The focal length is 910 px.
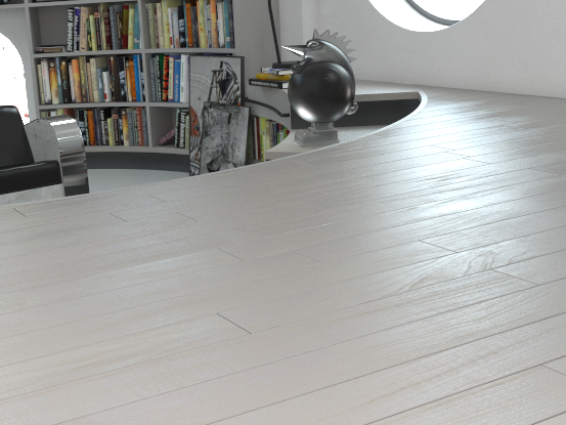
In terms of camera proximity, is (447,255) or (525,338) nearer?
(525,338)

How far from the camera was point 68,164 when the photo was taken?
4877 millimetres

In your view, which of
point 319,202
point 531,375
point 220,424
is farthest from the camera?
point 319,202

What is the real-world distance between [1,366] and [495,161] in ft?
6.41

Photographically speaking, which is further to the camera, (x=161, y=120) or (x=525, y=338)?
(x=161, y=120)

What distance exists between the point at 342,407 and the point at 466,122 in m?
2.67

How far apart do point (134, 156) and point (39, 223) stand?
14.3ft

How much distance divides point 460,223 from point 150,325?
3.07 ft

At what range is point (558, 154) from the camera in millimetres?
3100

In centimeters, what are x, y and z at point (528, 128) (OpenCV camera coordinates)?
(96, -33, 362)

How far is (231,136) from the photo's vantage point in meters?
5.99

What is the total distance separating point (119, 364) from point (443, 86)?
12.6 ft

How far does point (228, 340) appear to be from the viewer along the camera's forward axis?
63.5 inches

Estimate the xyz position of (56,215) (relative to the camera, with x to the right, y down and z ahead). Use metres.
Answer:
(-0.65, 0.01, 2.57)

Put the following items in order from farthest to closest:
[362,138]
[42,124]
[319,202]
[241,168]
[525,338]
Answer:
[42,124] > [362,138] > [241,168] > [319,202] > [525,338]

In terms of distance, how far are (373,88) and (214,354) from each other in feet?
12.5

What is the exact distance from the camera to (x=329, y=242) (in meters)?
2.19

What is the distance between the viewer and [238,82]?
19.5 feet

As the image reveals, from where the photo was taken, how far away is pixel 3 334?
168 centimetres

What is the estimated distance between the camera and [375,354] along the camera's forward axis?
5.02 ft

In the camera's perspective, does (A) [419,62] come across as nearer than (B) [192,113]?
Yes

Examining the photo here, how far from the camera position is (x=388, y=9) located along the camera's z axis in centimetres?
546

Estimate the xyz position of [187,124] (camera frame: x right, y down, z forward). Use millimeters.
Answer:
(-688, -636, 6511)
